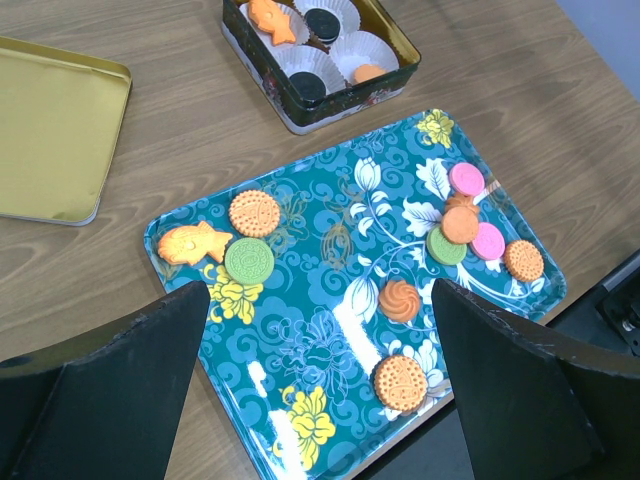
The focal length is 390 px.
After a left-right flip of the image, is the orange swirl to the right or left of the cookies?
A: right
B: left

B

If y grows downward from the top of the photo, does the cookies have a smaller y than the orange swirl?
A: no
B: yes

B

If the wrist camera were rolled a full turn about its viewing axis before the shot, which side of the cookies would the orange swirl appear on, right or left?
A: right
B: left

A

